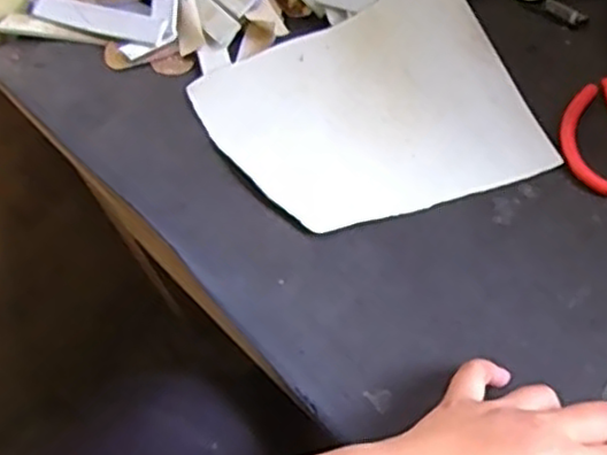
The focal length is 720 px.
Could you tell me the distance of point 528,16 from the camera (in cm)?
51.4

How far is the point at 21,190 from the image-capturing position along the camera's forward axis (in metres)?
0.682

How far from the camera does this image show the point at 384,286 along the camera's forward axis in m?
0.409

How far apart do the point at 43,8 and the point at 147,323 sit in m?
0.468

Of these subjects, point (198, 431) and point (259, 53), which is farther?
point (259, 53)

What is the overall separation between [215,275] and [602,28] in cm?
32.9

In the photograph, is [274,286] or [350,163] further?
[350,163]

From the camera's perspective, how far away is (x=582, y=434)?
0.320 meters

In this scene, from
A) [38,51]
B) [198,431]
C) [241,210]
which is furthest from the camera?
[38,51]

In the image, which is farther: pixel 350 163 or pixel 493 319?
pixel 350 163

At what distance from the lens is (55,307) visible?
0.823 m

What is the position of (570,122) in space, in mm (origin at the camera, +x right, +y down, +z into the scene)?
(178, -70, 457)

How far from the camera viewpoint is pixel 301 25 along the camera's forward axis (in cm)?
52.3

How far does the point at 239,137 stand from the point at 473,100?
155mm

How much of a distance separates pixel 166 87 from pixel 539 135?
0.256 m

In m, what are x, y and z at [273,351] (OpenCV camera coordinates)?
(-0.014, 0.064, 0.391)

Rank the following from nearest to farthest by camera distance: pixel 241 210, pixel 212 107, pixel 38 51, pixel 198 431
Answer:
pixel 198 431, pixel 241 210, pixel 212 107, pixel 38 51

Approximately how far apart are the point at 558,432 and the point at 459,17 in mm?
291

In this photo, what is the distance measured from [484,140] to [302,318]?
16.7cm

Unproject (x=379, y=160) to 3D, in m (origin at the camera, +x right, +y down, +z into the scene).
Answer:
(0.049, -0.043, 0.450)

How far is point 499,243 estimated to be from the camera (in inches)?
16.58

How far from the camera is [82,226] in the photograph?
77.5cm

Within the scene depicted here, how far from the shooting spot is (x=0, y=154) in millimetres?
630
